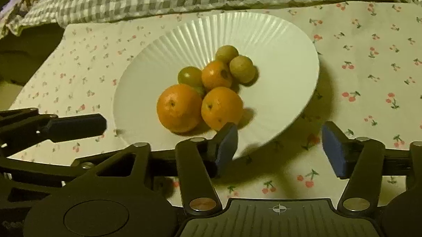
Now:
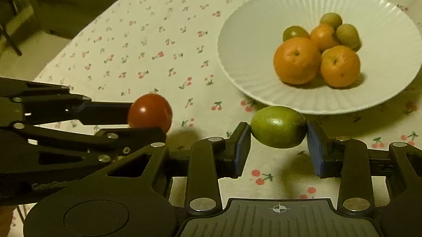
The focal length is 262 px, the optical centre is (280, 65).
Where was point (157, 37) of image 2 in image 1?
[81, 89]
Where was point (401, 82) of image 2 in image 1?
[283, 120]
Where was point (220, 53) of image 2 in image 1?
[114, 107]
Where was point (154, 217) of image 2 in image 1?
on the gripper
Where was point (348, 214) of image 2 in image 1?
on the gripper
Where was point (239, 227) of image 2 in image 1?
on the gripper
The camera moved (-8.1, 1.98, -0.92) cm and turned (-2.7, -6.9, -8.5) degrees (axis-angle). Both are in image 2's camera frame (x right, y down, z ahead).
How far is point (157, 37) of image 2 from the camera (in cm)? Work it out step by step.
In image 1: (81, 89)
Lens distortion: too large to triangulate
Depth by eye ≈ 34.9 cm
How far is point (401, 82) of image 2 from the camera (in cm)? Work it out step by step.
In image 1: (283, 120)
Lens distortion: too large to triangulate
Depth by eye ≈ 20.3 cm
